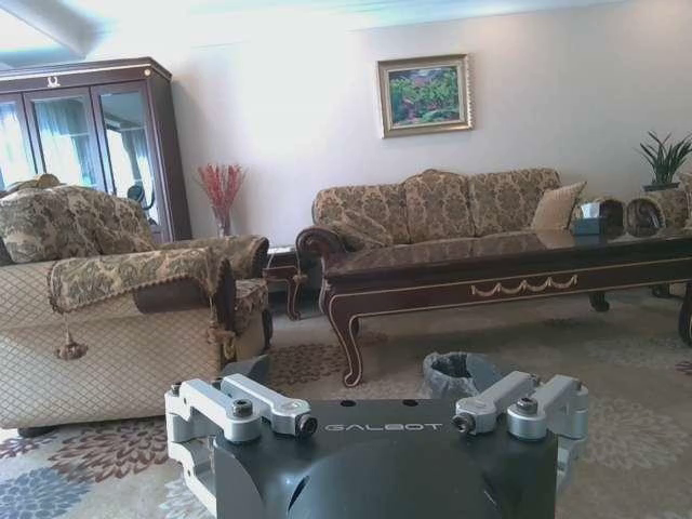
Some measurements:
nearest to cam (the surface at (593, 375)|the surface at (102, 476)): surface at (102, 476)
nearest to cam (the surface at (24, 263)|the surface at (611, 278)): surface at (24, 263)
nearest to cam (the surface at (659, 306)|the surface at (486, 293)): surface at (486, 293)
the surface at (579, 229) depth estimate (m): 2.08
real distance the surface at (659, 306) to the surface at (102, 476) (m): 2.89
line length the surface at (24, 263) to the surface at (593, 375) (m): 2.19
